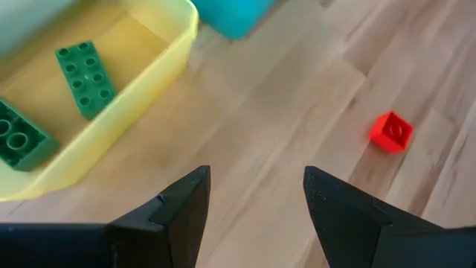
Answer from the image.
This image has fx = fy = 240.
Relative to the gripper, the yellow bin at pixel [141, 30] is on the left.
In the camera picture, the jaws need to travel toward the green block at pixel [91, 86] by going up.
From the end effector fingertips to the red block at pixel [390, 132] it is 20.4 cm.
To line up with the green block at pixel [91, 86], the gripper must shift left.
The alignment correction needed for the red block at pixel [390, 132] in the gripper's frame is 14.7 cm to the right and 2.6 cm down.
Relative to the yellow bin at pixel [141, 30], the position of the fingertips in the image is lower.
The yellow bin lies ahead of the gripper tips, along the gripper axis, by 16.9 cm.
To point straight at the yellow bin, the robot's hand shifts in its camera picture up.
